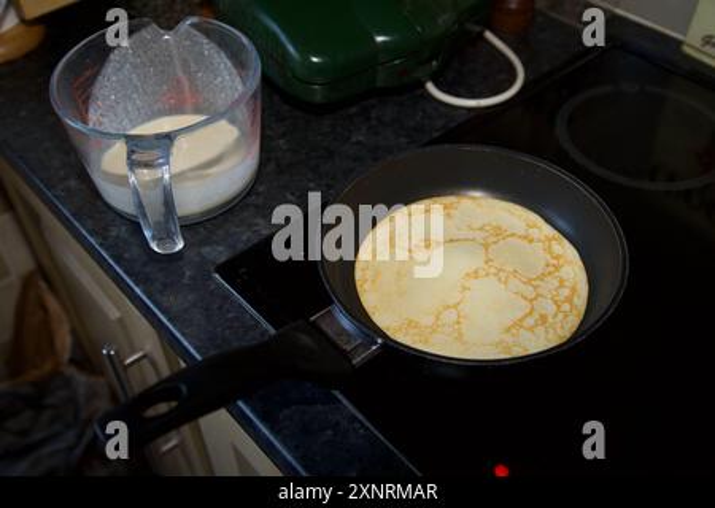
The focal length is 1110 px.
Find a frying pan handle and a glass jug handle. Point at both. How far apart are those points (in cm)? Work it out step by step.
Frying pan handle: at (228, 383), depth ≈ 73.9 cm
Glass jug handle: at (154, 192), depth ≈ 86.2 cm
Offset in the image plane ≈ 15.1 cm
Depth offset = 86.2 - 73.9 = 12.3 cm
Distance = √(offset in the image plane² + depth offset²) = √(15.1² + 12.3²) = 19.5 cm
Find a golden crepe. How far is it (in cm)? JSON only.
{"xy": [475, 281], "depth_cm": 90.3}
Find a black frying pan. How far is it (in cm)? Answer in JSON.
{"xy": [347, 308], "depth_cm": 83.1}
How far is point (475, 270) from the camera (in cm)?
91.1
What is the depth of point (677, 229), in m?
0.93
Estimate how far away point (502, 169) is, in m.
0.96
